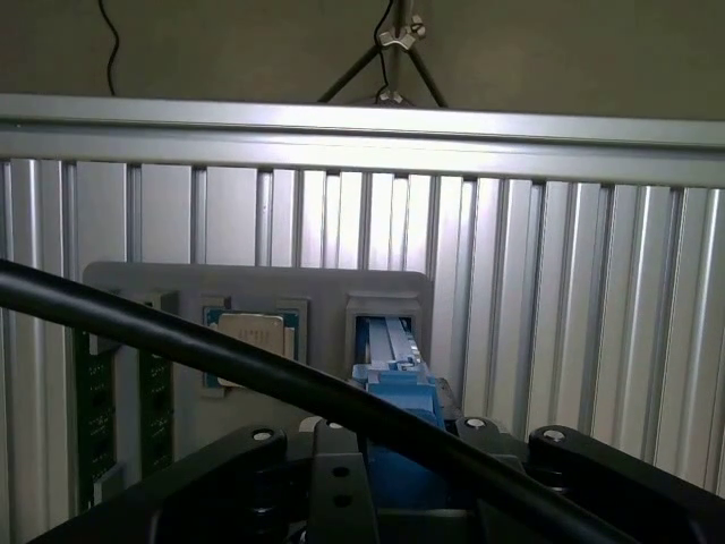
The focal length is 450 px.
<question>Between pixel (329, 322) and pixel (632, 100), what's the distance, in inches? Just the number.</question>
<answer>46.5</answer>
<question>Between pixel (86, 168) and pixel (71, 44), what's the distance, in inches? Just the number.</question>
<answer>43.8</answer>
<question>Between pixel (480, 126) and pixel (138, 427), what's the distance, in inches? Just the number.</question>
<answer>10.3</answer>
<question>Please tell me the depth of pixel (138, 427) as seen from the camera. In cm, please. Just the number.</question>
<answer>25.2</answer>
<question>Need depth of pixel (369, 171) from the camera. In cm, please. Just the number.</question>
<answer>26.3</answer>
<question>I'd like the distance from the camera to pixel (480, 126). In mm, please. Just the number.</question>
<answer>258</answer>
